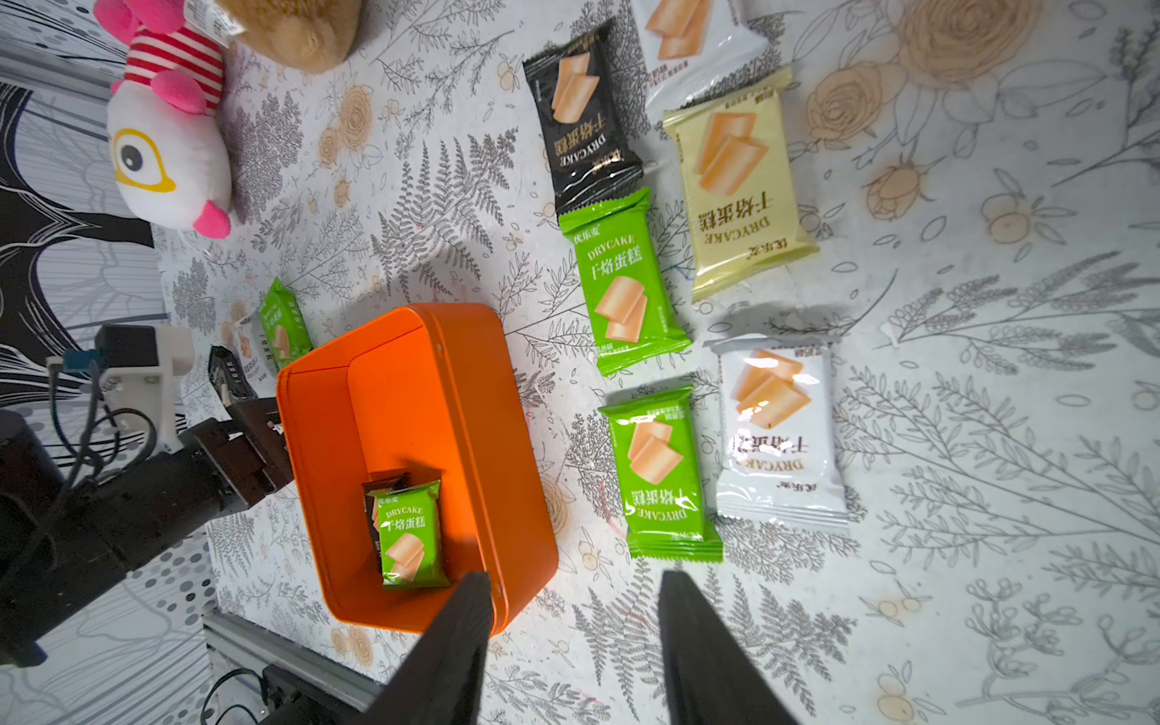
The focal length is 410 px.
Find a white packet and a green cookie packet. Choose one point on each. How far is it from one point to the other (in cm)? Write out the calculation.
White packet: at (779, 481), depth ≈ 18.3 cm
Green cookie packet: at (654, 441), depth ≈ 20.7 cm
Offset in the image plane ≈ 5.3 cm
Depth offset = 20.7 − 18.3 = 2.4 cm
Straight-line distance = √(offset in the image plane² + depth offset²) = √(5.3² + 2.4²) = 5.8 cm
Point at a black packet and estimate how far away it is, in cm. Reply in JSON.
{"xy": [594, 164], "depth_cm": 20.6}
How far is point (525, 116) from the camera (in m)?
0.241
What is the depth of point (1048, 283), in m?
0.142
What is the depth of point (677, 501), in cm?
20.4
